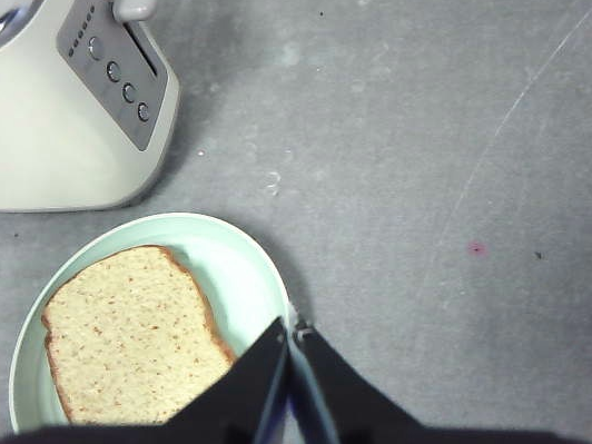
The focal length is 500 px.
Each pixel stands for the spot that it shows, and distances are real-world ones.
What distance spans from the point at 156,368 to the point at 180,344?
0.070ft

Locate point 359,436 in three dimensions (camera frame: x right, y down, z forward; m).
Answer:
(0.008, 0.028, 0.064)

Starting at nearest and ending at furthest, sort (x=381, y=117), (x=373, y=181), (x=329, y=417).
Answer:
(x=329, y=417)
(x=373, y=181)
(x=381, y=117)

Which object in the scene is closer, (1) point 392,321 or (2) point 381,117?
(1) point 392,321

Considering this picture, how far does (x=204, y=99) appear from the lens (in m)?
0.463

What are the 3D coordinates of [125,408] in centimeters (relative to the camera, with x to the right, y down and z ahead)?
(-10.7, 11.8, 31.3)

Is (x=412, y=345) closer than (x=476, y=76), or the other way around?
(x=412, y=345)

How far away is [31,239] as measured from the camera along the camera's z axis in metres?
0.429

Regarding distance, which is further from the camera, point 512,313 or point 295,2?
point 295,2

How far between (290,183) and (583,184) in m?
0.206

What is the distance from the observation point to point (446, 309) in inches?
12.77

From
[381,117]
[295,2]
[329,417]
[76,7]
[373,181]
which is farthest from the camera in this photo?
[295,2]

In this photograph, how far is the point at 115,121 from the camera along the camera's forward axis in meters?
0.351

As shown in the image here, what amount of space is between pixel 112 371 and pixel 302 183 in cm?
19.2

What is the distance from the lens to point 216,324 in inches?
13.60

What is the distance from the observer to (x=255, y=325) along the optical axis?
345 millimetres

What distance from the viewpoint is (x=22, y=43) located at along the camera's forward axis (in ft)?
0.912

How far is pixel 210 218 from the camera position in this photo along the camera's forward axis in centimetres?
36.7

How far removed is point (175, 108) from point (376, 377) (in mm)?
273

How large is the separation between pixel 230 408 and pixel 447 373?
10.00 inches

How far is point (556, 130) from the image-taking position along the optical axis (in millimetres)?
367

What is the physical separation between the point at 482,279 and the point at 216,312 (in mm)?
183

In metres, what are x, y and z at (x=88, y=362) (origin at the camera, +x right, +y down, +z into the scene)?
(-0.137, 0.093, 0.330)
